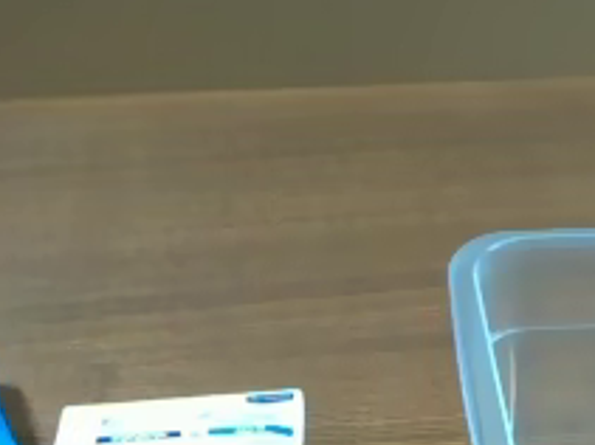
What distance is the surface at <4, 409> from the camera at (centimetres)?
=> Around 33.9 centimetres.
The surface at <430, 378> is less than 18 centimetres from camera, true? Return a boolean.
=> False
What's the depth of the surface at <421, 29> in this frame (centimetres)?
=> Around 59.3 centimetres.
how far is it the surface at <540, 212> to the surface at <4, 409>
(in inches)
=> Around 10.8 inches.
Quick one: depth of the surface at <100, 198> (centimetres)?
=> Around 51.0 centimetres.
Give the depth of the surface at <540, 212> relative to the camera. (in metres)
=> Around 0.470 metres.
